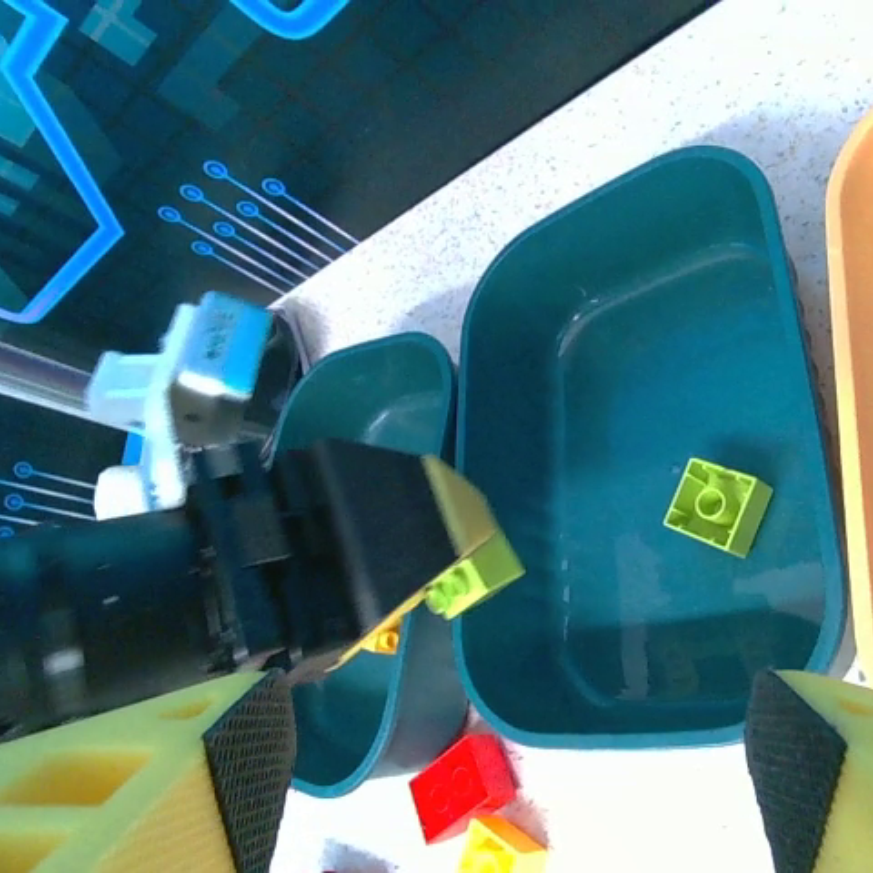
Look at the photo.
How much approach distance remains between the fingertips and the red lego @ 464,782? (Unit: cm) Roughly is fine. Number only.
16
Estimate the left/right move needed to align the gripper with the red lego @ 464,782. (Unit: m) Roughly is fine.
0.02 to the left
